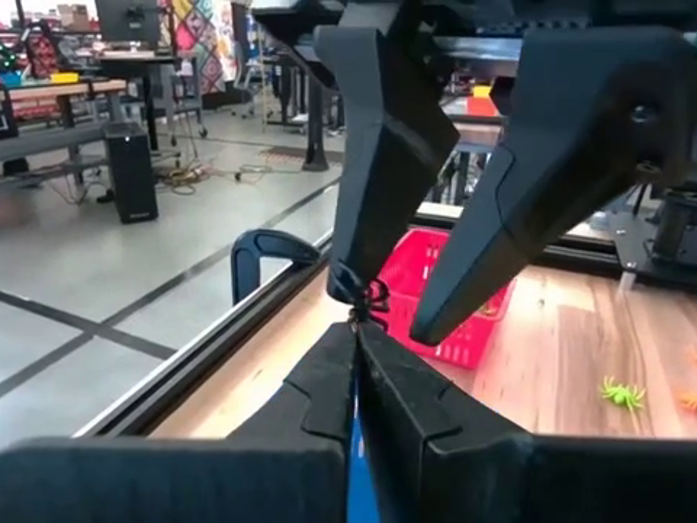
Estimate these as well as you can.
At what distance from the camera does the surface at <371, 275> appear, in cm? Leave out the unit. 14.3
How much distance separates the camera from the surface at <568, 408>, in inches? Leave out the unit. 13.6
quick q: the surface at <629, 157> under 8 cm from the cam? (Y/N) N
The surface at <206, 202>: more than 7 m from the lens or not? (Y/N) N
